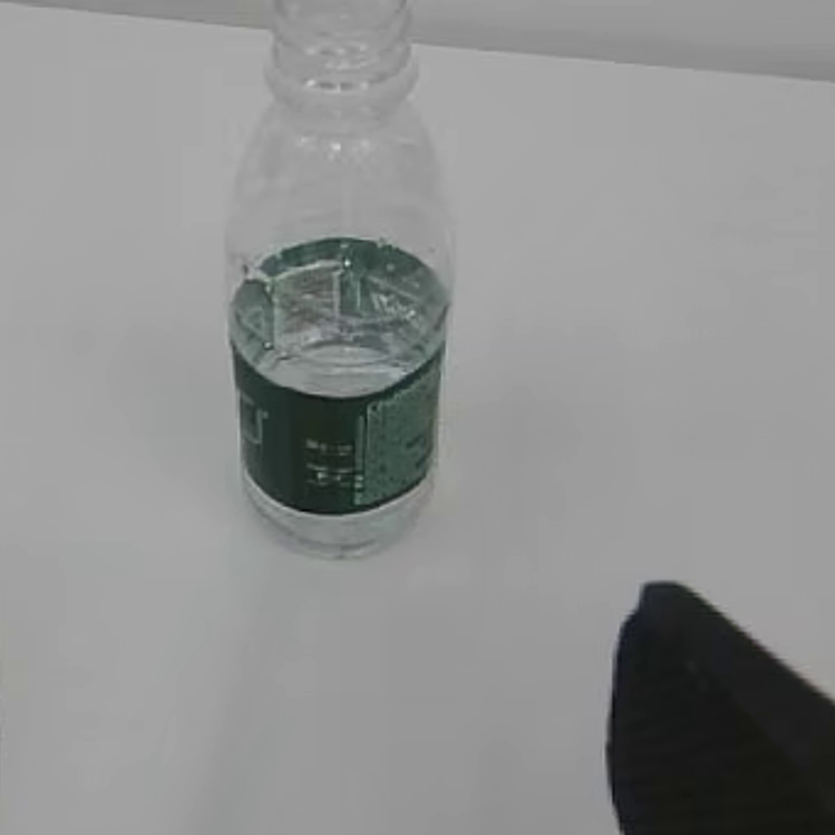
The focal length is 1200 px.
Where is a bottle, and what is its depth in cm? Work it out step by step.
Pixel: (341, 226)
Endpoints: (228, 264), (451, 264)
Span in the image = 451 − 228 = 223 px
Physical span ≈ 5.8 cm
Depth = focal length × physical span ÷ span in the image = 1200 × 5.8 ÷ 223 = 31.2 cm
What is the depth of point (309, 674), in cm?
35.2
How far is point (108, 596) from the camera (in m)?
0.37
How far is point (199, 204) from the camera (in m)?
0.48
